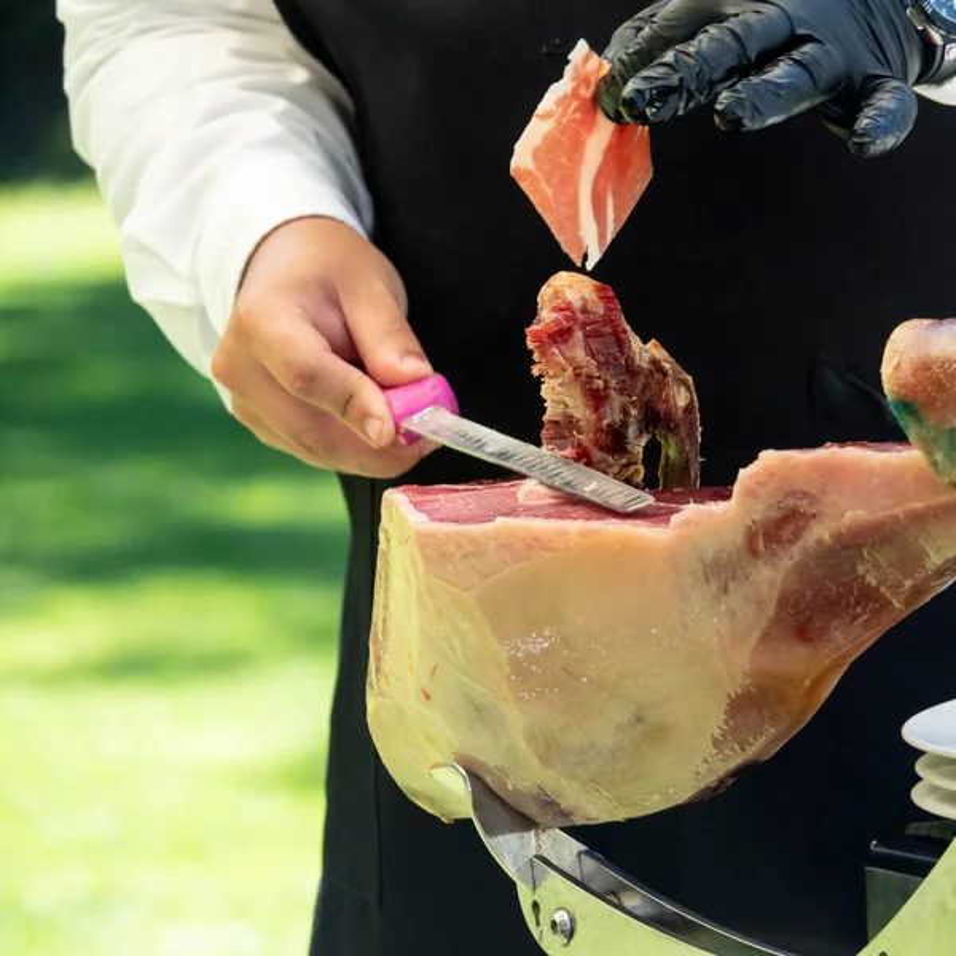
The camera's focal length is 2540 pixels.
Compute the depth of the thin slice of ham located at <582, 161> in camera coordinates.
Approximately 54.4 inches.
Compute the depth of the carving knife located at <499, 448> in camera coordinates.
Approximately 54.5 inches.
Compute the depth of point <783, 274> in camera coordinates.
Approximately 64.0 inches.
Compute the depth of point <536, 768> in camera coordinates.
Approximately 52.7 inches.
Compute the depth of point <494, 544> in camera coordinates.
Approximately 51.6 inches.
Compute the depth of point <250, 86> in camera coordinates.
Approximately 70.4 inches.
